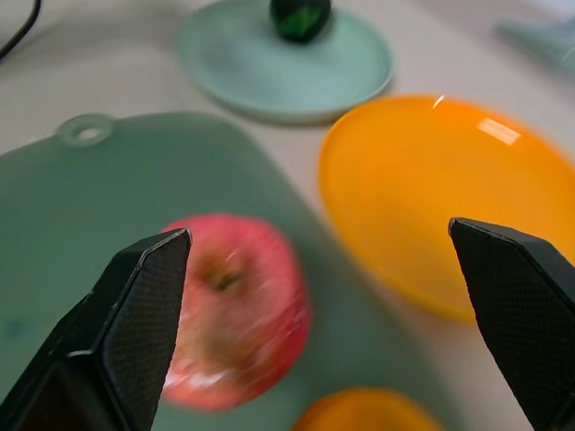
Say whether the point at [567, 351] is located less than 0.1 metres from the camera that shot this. Yes.
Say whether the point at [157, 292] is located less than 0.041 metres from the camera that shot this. No.
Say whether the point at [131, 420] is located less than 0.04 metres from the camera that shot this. No.
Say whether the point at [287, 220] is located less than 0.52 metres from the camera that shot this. Yes.
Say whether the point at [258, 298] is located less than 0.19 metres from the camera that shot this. Yes.
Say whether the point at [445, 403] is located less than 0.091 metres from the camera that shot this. No.
